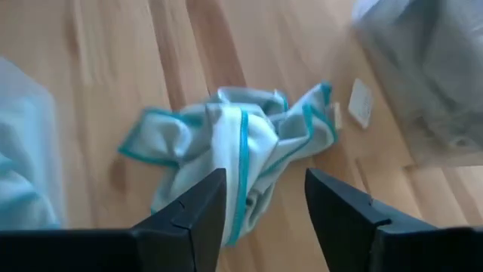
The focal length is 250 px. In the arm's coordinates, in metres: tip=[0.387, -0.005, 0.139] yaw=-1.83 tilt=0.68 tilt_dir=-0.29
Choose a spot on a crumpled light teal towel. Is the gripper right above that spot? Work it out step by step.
Crumpled light teal towel: at (226, 143)
Where the gripper would land: (255, 197)
Error right in the image ≈ -0.024 m
Error up in the image ≈ 0.035 m
Image right, in the arm's axes = (cos(yaw), sin(yaw)) = (cos(-1.83), sin(-1.83)) = (-0.256, -0.967)
Image up, in the arm's axes = (-sin(yaw), cos(yaw)) = (0.967, -0.256)
Move = error right × image right + error up × image up = -0.024 × (-0.256, -0.967) + 0.035 × (0.967, -0.256) = (0.040, 0.014) m
Goal = tip + move = (0.387, -0.005) + (0.040, 0.014) = (0.427, 0.009) m
Distance to move = √(0.040² + 0.014²) = 0.042 m
Lined up (within 0.02 m)? 0.042 ≥ 0.02, so no
